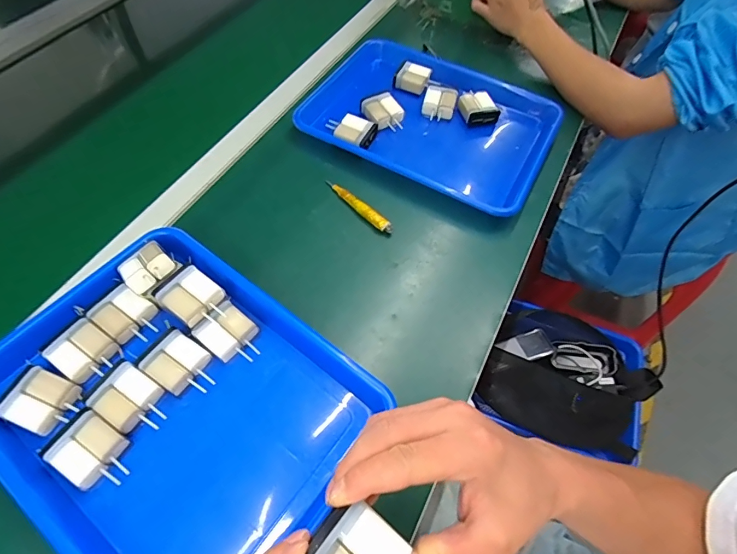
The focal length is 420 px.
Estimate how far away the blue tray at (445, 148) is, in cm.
60.9
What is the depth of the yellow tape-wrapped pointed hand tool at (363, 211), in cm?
53.4
